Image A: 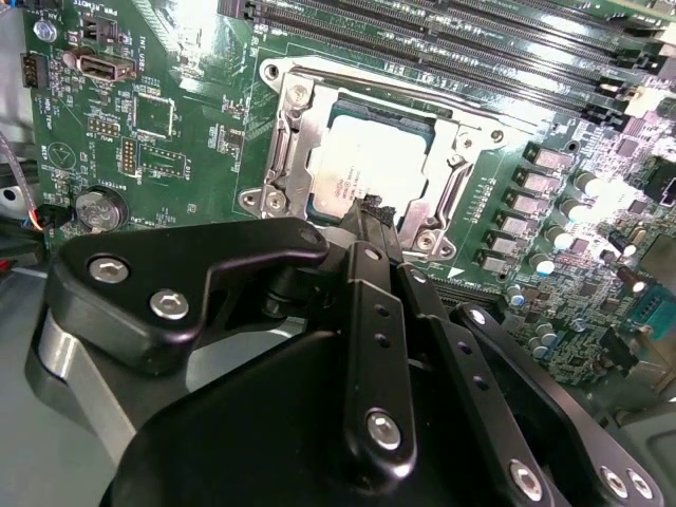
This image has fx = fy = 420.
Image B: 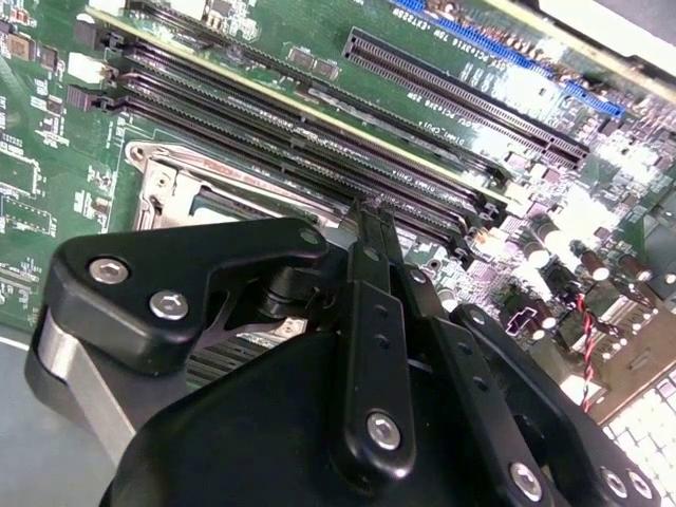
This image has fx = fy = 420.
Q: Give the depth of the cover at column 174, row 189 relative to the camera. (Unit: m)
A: 0.160m
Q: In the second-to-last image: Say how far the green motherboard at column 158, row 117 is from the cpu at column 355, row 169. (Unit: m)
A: 0.085m
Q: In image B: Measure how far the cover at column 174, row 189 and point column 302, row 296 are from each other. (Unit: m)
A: 0.082m
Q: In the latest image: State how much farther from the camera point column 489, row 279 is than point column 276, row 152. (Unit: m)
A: 0.024m
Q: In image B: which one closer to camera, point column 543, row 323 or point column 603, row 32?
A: Point column 603, row 32
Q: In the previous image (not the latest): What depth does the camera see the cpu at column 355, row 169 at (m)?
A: 0.172m
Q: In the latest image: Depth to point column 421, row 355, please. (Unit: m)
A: 0.097m
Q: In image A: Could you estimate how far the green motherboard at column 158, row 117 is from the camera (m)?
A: 0.174m
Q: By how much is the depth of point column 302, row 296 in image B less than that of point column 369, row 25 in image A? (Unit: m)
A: 0.041m
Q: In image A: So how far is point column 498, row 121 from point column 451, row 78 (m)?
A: 0.026m
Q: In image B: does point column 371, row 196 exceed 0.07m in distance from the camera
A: Yes
